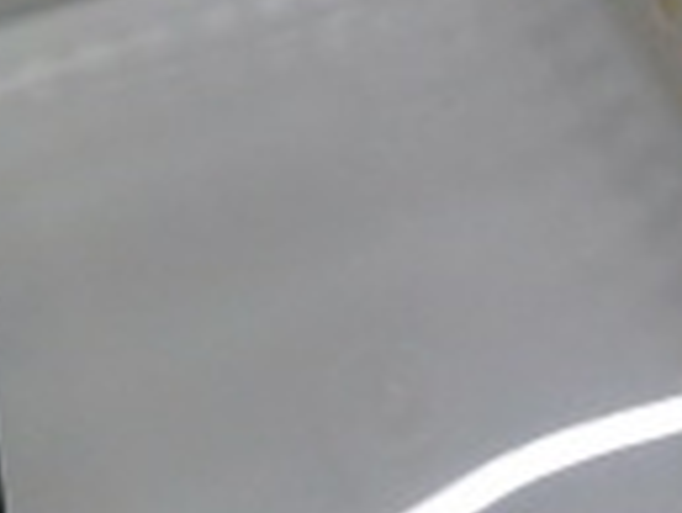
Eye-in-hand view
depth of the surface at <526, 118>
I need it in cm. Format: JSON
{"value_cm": 28.0}
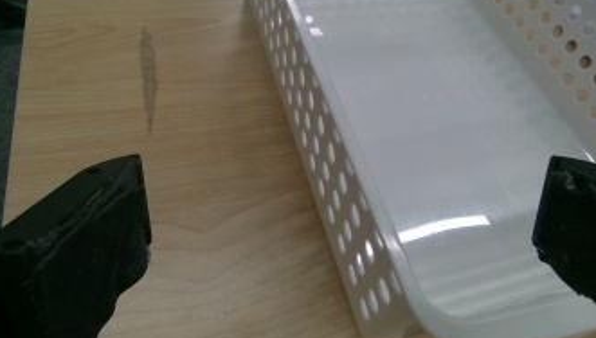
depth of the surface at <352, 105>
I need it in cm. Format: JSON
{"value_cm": 25.3}
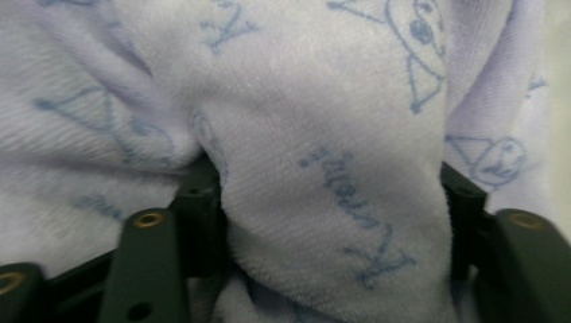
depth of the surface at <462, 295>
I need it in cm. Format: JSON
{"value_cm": 8.3}
